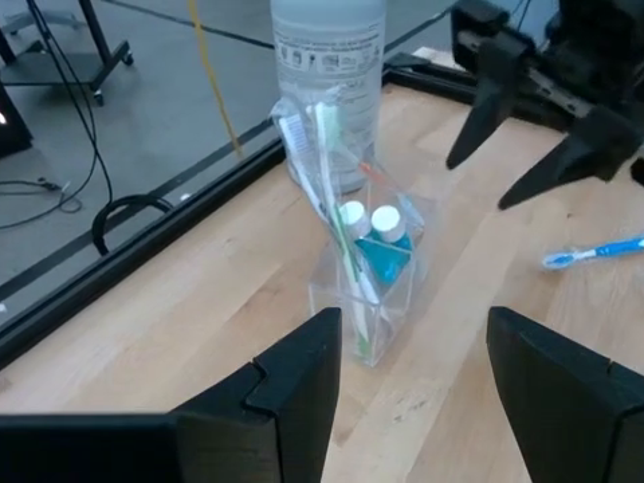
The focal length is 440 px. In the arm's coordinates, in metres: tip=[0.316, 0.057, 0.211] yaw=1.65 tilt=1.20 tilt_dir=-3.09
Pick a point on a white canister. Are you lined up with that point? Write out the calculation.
White canister: pixel (329, 54)
Where the gripper would land if lowered vertically: below the picture
Error right in the picture ~ -0.047 m
Error up in the picture ~ 0.329 m
Picture right, in the arm's axes = (cos(yaw), sin(yaw)) = (cos(1.65), sin(1.65)) = (-0.079, 0.997)
Picture up, in the arm's axes = (-sin(yaw), cos(yaw)) = (-0.997, -0.079)
Move = error right * picture right + error up * picture up = -0.047 * (-0.079, 0.997) + 0.329 * (-0.997, -0.079) = (-0.324, -0.073) m
Target = tip + move = (0.316, 0.057) + (-0.324, -0.073) = (-0.008, -0.016) m
Distance to move = sqrt((-0.324)**2 + (-0.073)**2) = 0.332 m
Lined up (within 0.02 m)? 0.332 >= 0.02, so no
